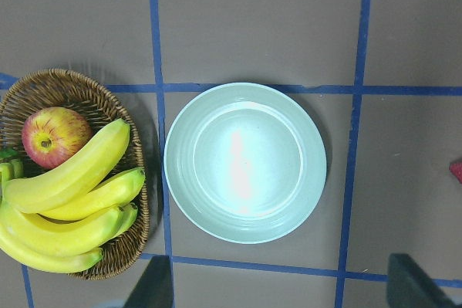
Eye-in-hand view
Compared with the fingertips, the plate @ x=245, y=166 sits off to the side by 1.1 inches left.
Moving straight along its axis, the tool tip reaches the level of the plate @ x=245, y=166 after 11.6 inches.
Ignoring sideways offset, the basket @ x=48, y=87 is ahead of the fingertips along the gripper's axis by 12.0 inches.
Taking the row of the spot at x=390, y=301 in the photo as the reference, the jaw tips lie above it.
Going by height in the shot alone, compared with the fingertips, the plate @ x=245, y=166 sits higher.
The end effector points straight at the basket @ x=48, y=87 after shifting 10.7 inches left and 3.4 inches up.
